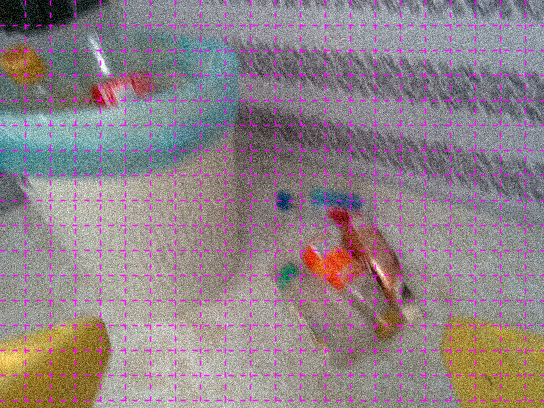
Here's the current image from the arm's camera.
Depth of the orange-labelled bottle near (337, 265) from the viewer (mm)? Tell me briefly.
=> 441mm.
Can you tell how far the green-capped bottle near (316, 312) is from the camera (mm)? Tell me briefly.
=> About 401mm from the camera.
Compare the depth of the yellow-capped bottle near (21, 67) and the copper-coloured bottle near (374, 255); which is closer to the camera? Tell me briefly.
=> The yellow-capped bottle is nearer the lens.
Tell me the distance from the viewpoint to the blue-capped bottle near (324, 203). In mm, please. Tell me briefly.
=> 569mm or so.
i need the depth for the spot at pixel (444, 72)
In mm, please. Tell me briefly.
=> That's 527mm.
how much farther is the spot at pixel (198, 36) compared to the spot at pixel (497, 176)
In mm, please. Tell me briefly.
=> Around 150mm deeper.
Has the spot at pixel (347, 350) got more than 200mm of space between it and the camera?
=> Yes
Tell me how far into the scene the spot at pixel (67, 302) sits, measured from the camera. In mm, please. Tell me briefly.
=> Approximately 480mm.
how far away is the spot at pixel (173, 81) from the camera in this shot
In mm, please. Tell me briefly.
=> Maybe 450mm.
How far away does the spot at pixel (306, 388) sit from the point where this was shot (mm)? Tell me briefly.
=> It's 376mm away.
